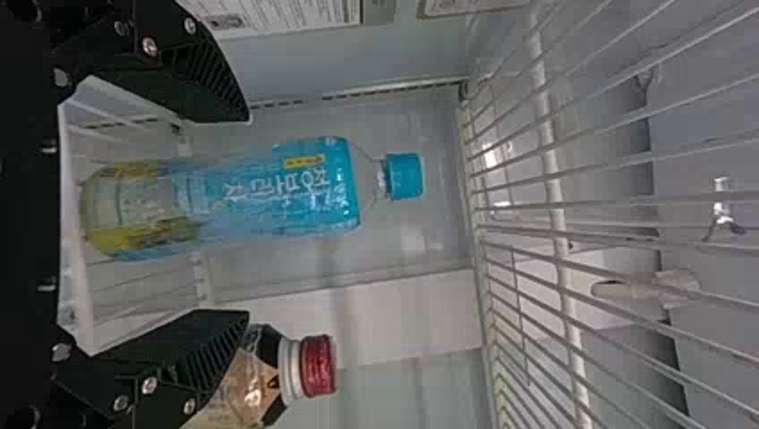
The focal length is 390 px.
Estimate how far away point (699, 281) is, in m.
0.363
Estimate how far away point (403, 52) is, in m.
0.305
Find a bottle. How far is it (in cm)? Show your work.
Position in the image: (165, 206)
Edge pixels: (82, 217), (421, 173)
Span in pixels = sqrt((421 - 82)^2 + (217 - 173)^2) = 342 px
Real span ≈ 20.0 cm
Distance = focal length * real span / span in pixels = 390 * 20.0 / 342 = 22.8 cm
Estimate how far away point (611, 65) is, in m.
0.400
